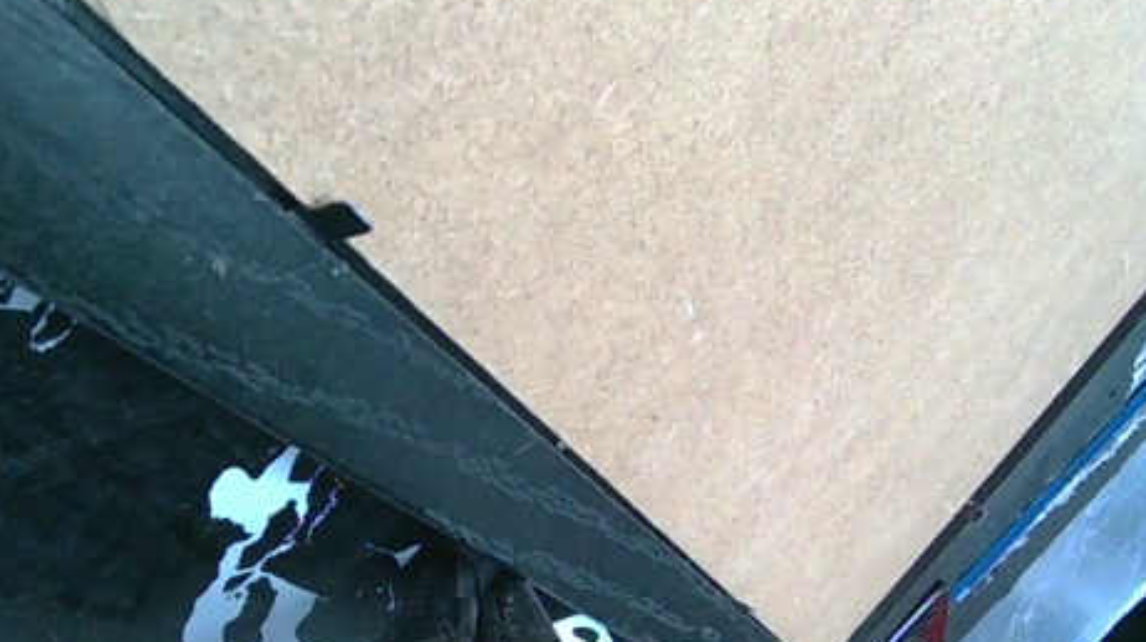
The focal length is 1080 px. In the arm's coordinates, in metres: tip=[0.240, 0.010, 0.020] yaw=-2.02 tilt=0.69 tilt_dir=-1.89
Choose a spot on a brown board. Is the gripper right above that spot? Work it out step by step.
Brown board: at (780, 117)
Going straight down, the gripper lands at: (476, 576)
Gap right in the picture ≈ 0.042 m
Gap up in the picture ≈ 0.057 m
Picture right, in the arm's axes = (cos(yaw), sin(yaw)) = (cos(-2.02), sin(-2.02)) = (-0.434, -0.901)
Picture up, in the arm's axes = (-sin(yaw), cos(yaw)) = (0.901, -0.434)
Move = gap right * picture right + gap up * picture up = 0.042 * (-0.434, -0.901) + 0.057 * (0.901, -0.434) = (0.033, -0.063) m
Goal = tip + move = (0.240, 0.010) + (0.033, -0.063) = (0.273, -0.053) m
Length of the move = sqrt(0.033^2 + (-0.063)^2) = 0.071 m
Lined up (within 0.02 m)? 0.071 >= 0.02, so no
